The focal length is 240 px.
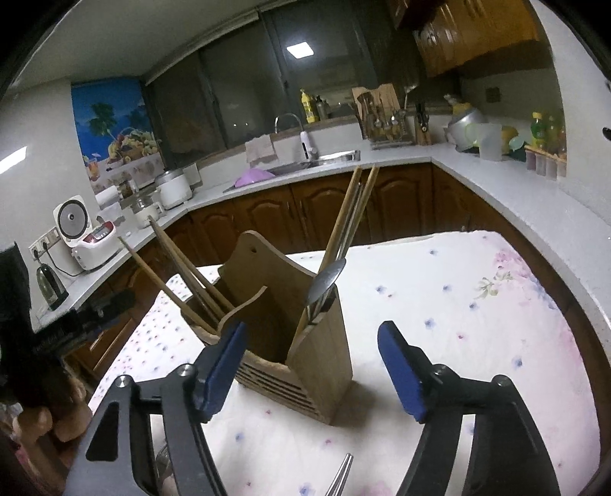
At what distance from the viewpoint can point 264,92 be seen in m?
1.471

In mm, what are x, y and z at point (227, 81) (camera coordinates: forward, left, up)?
(1444, 694, 1512)

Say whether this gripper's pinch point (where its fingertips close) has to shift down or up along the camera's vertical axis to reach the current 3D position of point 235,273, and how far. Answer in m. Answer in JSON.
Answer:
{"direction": "up", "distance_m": 0.024}

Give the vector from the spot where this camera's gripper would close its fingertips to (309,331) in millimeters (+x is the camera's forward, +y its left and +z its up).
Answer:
(19, 2, -9)

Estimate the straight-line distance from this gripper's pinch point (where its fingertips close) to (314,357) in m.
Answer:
0.042

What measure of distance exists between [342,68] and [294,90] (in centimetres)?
40.4

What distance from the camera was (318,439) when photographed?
18.9cm

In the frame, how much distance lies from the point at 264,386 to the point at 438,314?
23.7 centimetres

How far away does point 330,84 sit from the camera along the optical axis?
4.440ft

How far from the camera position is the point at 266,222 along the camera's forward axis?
4.214ft

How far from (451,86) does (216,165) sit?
1955 millimetres

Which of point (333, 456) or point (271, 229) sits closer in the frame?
point (333, 456)

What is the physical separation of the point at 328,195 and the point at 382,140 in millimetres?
556

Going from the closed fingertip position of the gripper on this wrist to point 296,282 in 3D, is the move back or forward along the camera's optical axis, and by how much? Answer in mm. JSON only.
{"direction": "forward", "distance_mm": 60}

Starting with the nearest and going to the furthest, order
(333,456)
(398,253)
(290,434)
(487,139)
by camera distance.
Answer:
(333,456) < (290,434) < (398,253) < (487,139)

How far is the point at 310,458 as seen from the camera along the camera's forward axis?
172 millimetres

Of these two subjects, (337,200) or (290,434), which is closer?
(290,434)

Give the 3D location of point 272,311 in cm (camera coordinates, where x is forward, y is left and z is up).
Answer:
(21.5, 3.5, -4.7)

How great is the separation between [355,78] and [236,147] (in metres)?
1.043

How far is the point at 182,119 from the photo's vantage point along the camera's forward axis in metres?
1.663

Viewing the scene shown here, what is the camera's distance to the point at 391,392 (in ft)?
0.703

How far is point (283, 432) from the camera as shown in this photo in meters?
0.202

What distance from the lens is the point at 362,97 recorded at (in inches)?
44.09

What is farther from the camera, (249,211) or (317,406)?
(249,211)

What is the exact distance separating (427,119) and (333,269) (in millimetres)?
1404

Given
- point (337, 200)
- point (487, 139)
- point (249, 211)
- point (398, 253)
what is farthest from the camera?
point (249, 211)

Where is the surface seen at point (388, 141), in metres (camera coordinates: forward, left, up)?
(1.251, -0.479, 0.735)
